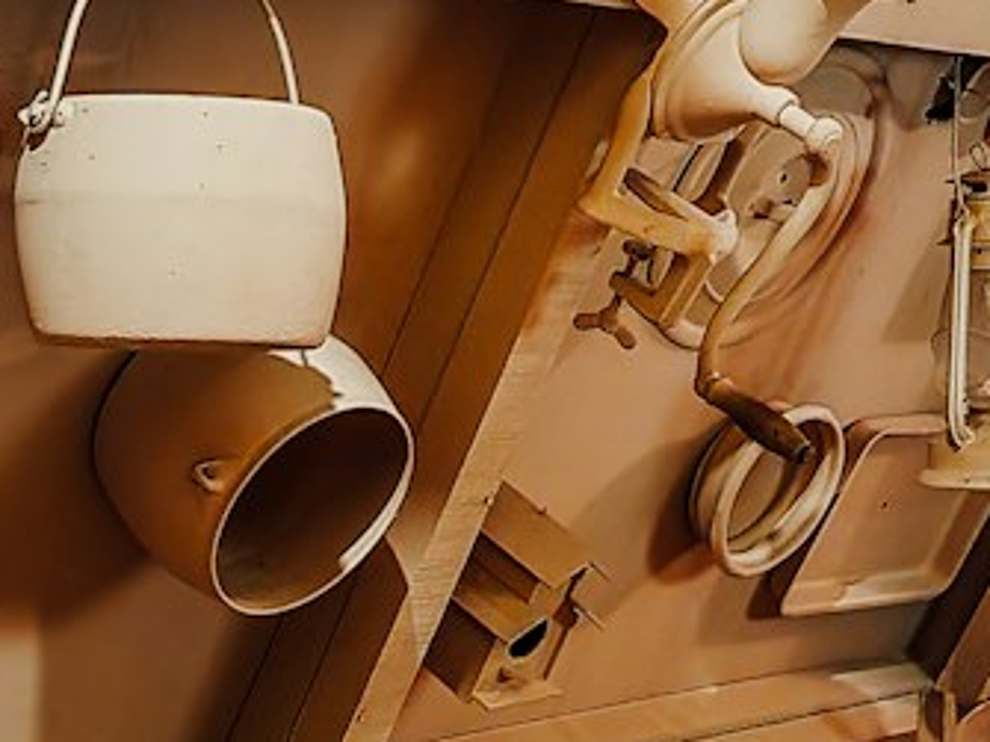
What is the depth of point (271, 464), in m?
2.26
